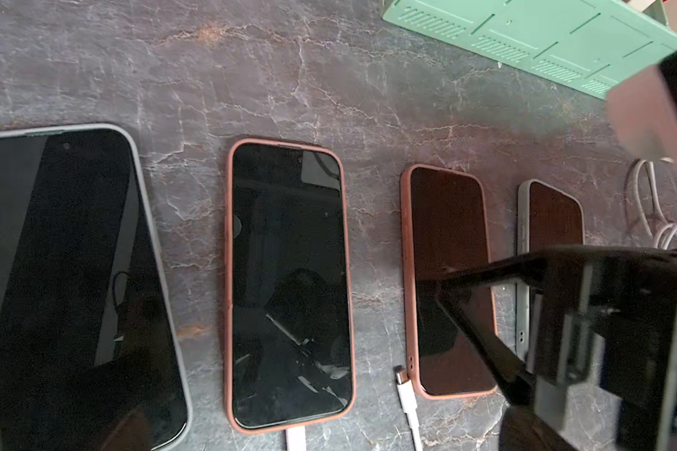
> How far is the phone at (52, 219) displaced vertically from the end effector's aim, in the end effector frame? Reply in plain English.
You need 11 mm up.
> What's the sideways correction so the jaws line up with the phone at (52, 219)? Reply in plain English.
125 mm to the left to line up with the phone at (52, 219).
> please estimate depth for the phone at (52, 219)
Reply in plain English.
Around 170 mm.
